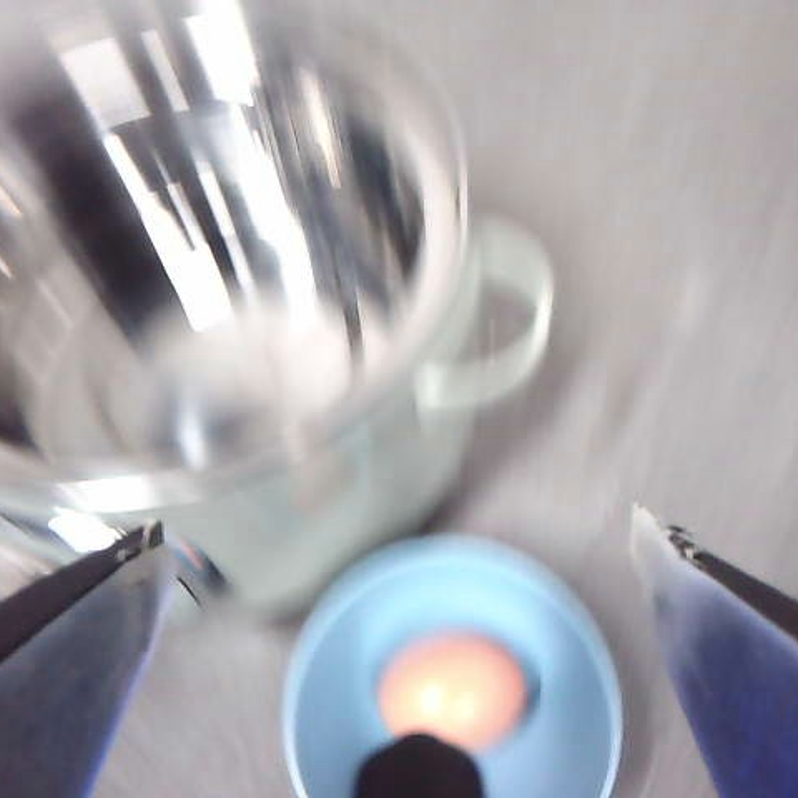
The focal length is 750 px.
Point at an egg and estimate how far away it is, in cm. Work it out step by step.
Pixel: (454, 685)
Edges: (383, 673), (526, 703)
Apparent size = √((526 − 383)² + (703 − 673)²) = 146 px
Actual size ≈ 6.1 cm
Depth = focal length × actual size / apparent size = 750 × 6.1 / 146 = 31.3 cm
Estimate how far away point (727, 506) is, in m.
0.366
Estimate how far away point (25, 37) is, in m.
0.631
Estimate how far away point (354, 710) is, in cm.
31.1
